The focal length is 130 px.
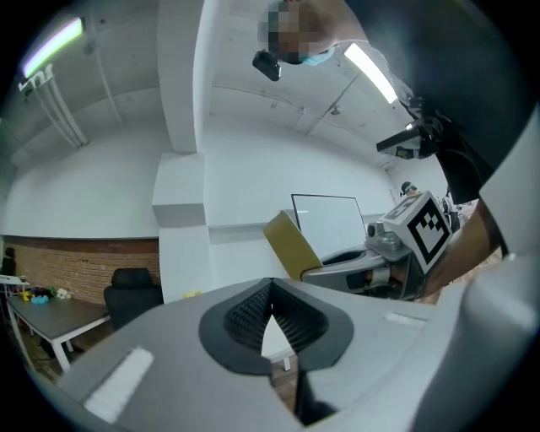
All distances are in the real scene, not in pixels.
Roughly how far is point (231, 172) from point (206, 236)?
655 mm

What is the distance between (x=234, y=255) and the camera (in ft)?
3.839

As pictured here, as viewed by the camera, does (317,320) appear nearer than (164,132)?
Yes

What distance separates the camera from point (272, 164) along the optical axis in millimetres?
1400

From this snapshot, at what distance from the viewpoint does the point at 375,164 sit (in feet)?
8.502

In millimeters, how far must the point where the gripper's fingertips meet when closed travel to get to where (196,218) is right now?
1033

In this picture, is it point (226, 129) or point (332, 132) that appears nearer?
point (226, 129)

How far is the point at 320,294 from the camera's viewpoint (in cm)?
6.9

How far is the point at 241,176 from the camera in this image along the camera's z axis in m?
1.223

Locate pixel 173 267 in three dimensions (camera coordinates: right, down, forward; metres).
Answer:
(-0.763, 0.417, 0.808)

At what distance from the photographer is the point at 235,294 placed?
71mm

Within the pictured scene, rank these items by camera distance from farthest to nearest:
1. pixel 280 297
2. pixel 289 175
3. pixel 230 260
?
pixel 289 175
pixel 230 260
pixel 280 297

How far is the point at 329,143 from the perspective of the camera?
76.97 inches

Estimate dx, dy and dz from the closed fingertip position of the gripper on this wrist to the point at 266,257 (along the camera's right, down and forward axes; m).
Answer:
(-0.059, 0.396, 1.171)

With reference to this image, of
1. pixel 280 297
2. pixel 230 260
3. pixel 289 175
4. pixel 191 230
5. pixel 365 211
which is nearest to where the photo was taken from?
pixel 280 297

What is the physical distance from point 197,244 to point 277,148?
136.7 cm

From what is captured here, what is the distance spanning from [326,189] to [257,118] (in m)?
1.401

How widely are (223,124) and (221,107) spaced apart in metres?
0.297

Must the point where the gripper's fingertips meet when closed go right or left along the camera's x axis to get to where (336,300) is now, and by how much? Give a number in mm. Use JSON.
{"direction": "right", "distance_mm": 28}

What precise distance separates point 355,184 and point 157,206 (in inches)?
102.74

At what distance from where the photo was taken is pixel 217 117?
49.86 inches

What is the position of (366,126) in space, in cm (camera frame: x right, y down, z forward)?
(183.5, -170.6, 180.8)

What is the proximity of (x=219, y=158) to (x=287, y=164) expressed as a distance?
77.7cm

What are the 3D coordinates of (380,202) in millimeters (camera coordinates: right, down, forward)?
(2306, -247, 2183)

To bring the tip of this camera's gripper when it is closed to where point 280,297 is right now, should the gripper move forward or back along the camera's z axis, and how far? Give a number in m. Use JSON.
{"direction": "back", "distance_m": 0.023}

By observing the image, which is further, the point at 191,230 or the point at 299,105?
the point at 299,105

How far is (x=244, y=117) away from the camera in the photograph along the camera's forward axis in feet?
4.696
